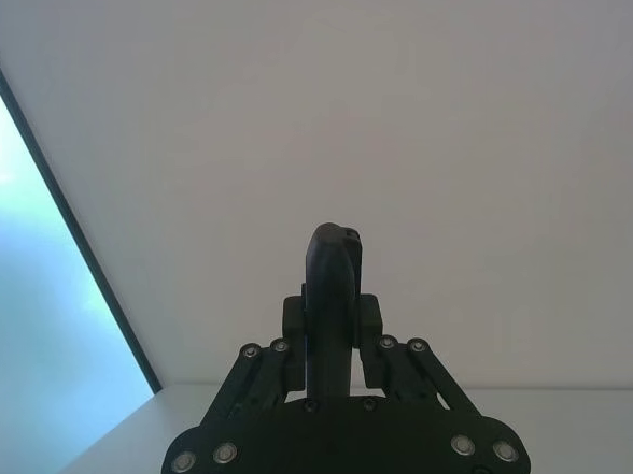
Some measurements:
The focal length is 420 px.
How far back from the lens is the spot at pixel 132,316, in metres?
0.940
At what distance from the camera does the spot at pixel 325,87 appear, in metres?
0.523
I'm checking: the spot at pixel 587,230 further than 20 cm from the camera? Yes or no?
Yes.
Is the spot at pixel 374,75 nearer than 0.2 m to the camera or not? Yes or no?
No.
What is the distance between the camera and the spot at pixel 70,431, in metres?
0.970
